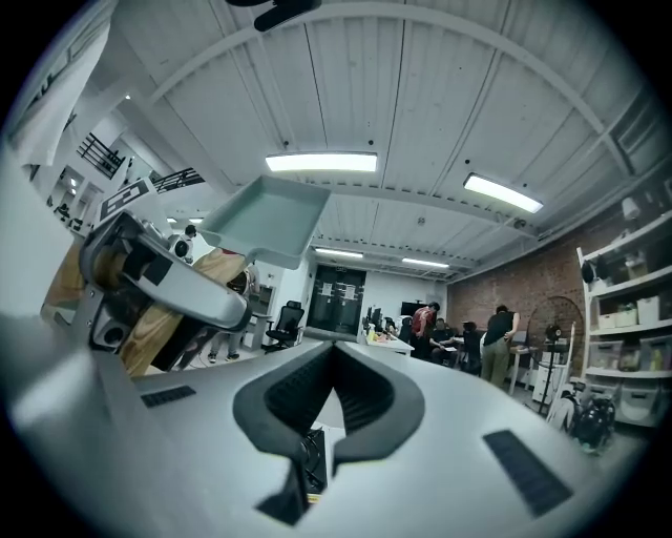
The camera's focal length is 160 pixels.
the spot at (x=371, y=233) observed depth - 350.9 cm
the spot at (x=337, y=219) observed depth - 314.9 cm
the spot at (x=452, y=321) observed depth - 416.5 cm
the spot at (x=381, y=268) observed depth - 480.7 cm
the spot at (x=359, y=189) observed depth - 215.6 cm
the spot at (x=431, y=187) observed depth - 187.1 cm
